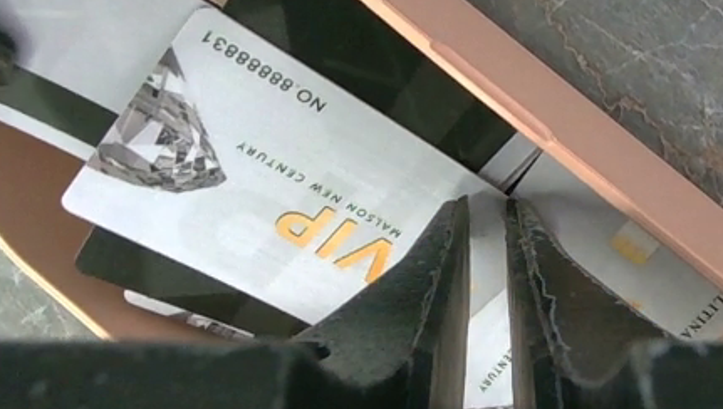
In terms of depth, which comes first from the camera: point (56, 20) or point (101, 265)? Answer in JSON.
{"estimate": "point (56, 20)"}
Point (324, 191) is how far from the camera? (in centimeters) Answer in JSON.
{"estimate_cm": 14.9}
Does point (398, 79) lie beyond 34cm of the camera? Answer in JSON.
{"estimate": false}
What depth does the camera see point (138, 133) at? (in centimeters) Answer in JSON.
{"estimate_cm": 14.2}
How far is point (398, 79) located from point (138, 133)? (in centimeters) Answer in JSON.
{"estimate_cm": 4.8}
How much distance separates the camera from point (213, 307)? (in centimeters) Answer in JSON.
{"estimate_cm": 17.0}
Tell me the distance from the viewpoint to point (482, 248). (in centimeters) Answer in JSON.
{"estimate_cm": 15.6}
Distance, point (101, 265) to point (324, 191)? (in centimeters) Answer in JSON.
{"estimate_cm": 5.0}
